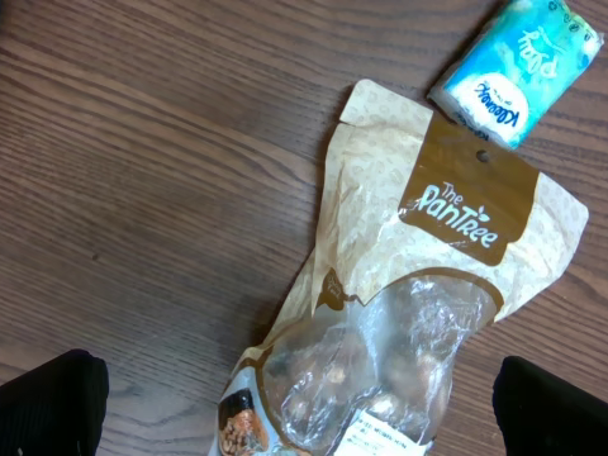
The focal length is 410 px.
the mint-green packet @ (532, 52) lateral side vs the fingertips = Right.
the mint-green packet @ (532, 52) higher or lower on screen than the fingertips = Higher.
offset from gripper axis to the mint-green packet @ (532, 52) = 12 centimetres right; 6 centimetres up.
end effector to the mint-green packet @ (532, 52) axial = 15 centimetres.
